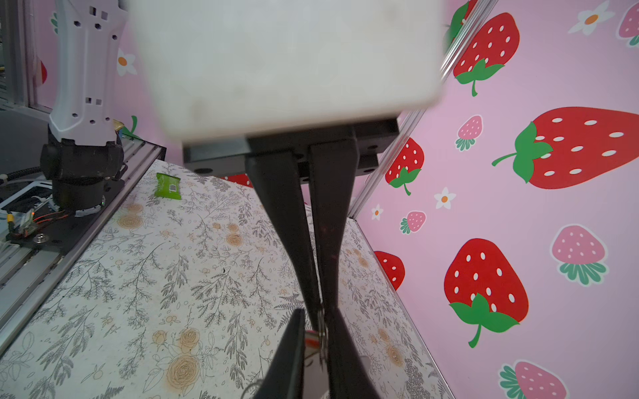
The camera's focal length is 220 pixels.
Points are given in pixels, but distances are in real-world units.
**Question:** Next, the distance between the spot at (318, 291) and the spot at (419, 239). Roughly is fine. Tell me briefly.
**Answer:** Straight line: 67 cm.

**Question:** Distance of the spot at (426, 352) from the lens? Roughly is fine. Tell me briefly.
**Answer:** Somewhere near 54 cm.

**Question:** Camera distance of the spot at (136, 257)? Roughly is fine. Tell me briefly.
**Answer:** It's 39 cm away.

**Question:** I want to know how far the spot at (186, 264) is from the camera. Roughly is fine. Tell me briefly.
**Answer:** Roughly 43 cm from the viewpoint.

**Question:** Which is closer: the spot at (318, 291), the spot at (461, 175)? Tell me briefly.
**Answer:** The spot at (318, 291), I think.

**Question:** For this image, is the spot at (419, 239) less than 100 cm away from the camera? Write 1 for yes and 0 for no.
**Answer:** 1

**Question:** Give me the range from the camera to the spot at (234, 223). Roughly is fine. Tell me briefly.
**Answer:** 58 cm or so.

